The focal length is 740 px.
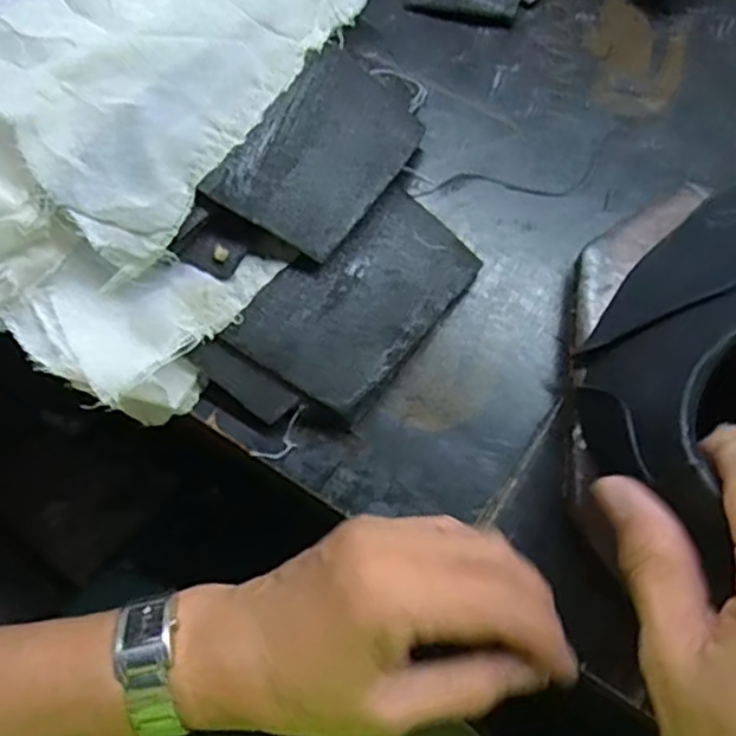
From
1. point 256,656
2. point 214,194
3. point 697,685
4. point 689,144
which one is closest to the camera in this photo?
point 697,685

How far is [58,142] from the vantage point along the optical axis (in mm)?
313

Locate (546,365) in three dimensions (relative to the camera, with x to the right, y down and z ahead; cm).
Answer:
(8.3, -0.1, 34.6)

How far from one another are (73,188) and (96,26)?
0.08 meters

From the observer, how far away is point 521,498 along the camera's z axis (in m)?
0.33

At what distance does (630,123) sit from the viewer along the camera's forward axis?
38.2 centimetres

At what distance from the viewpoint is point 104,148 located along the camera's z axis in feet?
1.04

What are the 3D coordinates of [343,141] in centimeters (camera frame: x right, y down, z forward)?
(-1.1, -10.1, 33.1)

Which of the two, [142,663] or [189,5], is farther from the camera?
[189,5]

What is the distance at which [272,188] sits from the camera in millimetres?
315

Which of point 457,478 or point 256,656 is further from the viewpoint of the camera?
point 457,478

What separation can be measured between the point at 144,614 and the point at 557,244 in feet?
0.82

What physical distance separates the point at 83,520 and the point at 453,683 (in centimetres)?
92.9

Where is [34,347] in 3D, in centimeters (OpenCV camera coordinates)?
(-14.7, -0.9, 32.8)

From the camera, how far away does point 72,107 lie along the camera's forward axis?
1.026ft

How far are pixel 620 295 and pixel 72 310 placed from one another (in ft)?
0.81

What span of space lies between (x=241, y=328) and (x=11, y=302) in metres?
0.11

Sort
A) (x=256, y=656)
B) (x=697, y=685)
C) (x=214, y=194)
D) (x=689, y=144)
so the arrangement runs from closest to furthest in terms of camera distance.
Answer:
(x=697, y=685), (x=256, y=656), (x=214, y=194), (x=689, y=144)

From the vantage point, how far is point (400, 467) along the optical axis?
1.090ft

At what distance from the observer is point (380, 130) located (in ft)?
1.13

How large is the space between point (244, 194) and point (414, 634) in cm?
18.7

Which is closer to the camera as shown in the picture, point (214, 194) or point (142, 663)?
point (142, 663)

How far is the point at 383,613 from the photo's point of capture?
24.8cm
